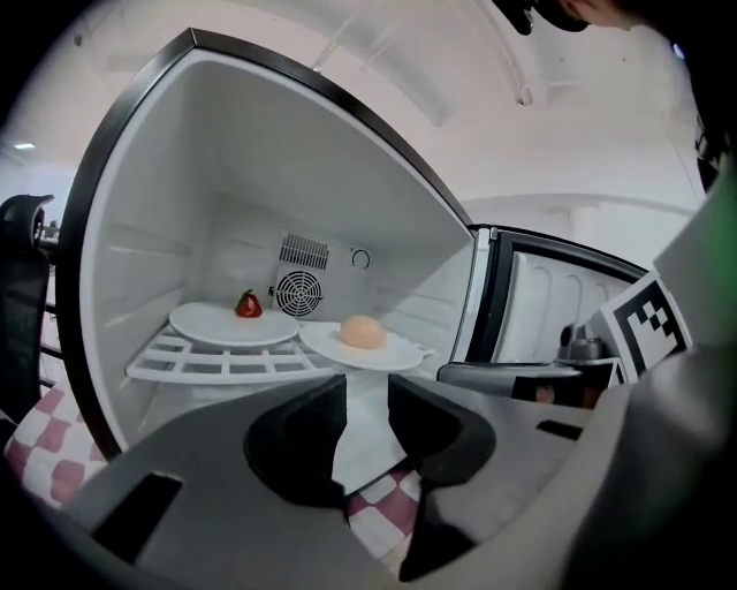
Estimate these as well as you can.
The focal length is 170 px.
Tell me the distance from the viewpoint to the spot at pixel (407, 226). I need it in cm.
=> 24.7 cm
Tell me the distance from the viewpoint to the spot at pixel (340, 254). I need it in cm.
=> 33.8 cm
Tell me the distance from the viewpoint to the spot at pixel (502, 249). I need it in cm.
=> 21.6 cm
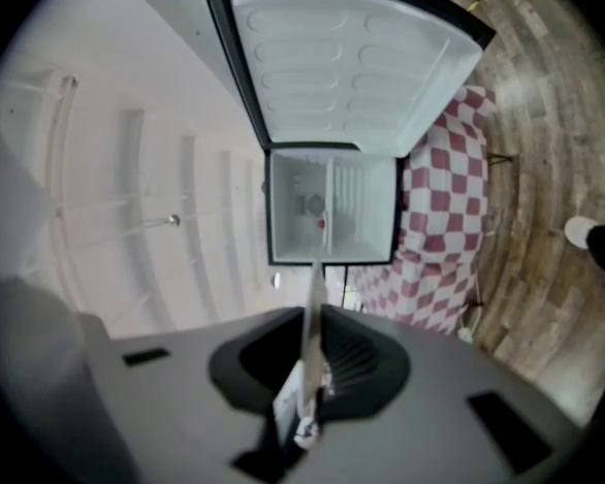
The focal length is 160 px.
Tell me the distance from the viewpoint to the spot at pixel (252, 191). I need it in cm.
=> 332.1 cm
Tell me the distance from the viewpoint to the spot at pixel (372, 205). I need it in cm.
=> 64.0 cm
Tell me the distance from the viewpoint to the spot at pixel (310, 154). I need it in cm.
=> 46.3 cm
